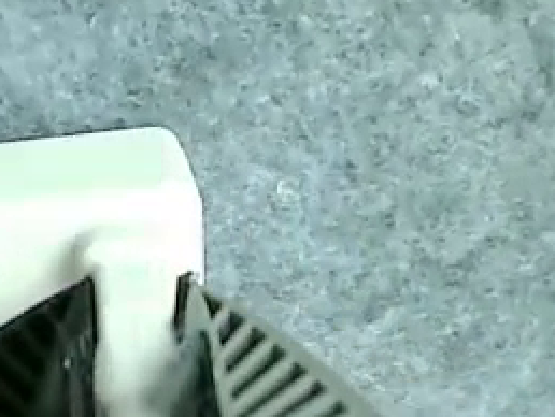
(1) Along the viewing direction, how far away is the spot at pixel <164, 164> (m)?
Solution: 0.119m
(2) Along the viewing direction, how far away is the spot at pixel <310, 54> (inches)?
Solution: 4.7in
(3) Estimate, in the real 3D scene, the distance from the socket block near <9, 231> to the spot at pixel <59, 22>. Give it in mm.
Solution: 26mm
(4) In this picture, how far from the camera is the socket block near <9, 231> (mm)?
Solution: 117mm
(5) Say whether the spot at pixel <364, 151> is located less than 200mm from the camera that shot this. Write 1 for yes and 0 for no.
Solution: 1
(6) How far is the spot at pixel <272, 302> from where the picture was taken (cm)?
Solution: 13.6cm
